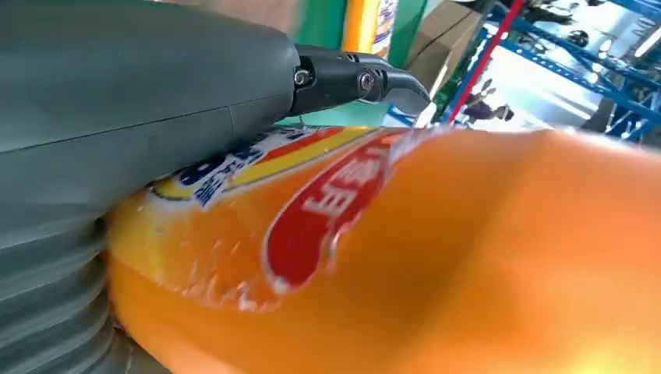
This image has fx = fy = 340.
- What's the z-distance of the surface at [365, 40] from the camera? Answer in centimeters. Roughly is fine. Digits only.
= 46
